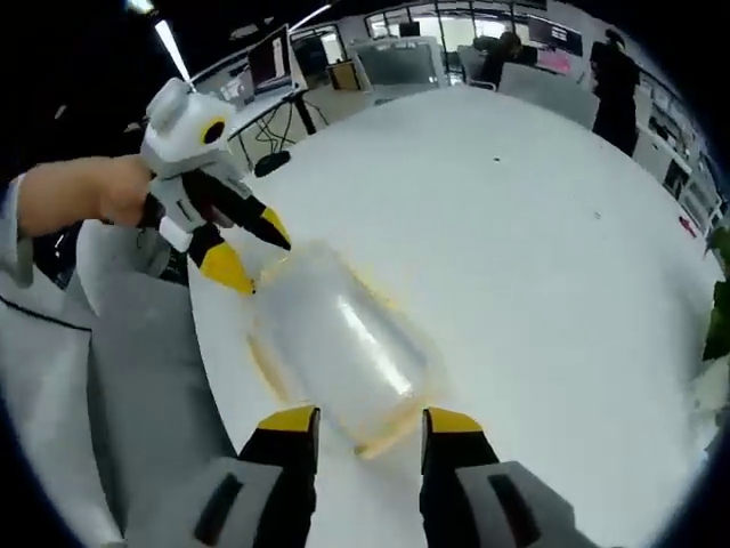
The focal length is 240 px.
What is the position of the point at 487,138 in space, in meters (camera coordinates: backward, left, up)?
(-0.399, -0.264, 0.332)

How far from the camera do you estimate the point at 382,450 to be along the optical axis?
18.4 cm

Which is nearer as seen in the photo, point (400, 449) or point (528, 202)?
point (400, 449)

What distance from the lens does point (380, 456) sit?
18.2 centimetres

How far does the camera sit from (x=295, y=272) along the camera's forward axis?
0.317 meters

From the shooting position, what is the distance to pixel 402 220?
1.045 ft

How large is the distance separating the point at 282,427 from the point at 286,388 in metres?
0.166

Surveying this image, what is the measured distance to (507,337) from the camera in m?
0.208

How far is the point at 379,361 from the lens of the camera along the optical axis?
0.230m

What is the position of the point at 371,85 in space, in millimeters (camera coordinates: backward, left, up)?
(-988, -26, 1159)

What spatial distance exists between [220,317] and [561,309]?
17.71 inches

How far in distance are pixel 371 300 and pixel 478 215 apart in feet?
0.623

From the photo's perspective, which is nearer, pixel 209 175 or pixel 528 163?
pixel 209 175

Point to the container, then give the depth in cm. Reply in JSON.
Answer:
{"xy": [337, 343], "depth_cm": 25.1}

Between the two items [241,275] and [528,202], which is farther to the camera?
[528,202]

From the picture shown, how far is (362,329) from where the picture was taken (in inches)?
9.92

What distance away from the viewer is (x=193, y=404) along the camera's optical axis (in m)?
0.239

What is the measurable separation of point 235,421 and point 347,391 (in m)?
0.150
